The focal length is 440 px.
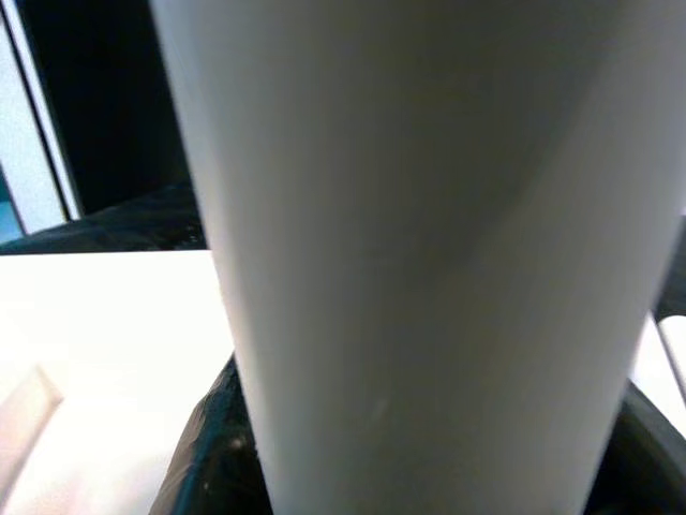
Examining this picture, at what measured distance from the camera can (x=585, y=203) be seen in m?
0.04

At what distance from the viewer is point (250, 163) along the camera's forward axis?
0.140 ft

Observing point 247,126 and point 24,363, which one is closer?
point 247,126

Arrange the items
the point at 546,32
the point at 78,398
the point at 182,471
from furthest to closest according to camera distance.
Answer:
the point at 78,398
the point at 182,471
the point at 546,32

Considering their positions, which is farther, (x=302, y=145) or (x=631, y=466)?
(x=631, y=466)

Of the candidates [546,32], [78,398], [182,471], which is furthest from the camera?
[78,398]

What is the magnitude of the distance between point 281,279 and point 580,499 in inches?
2.24

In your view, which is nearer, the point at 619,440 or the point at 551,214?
the point at 551,214

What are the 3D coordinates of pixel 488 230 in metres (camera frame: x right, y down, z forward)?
(0.014, -0.002, 0.041)

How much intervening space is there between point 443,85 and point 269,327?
0.104ft

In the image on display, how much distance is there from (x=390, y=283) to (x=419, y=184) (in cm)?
1.0

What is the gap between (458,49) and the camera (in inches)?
1.36

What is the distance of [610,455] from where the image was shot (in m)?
0.06

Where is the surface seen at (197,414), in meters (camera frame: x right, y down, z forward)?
(-0.022, 0.024, 0.065)

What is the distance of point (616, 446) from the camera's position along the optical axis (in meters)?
0.06

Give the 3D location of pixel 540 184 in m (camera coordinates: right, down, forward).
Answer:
(0.019, -0.006, 0.041)

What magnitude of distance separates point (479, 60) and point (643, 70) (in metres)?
0.02

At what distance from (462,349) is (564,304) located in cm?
1.2

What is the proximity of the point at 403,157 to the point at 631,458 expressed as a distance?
2.20 inches

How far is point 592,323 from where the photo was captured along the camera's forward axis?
0.05 meters

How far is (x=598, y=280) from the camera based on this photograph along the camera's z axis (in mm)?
49

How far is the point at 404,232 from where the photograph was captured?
0.135 ft

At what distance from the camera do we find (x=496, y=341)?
0.05 m
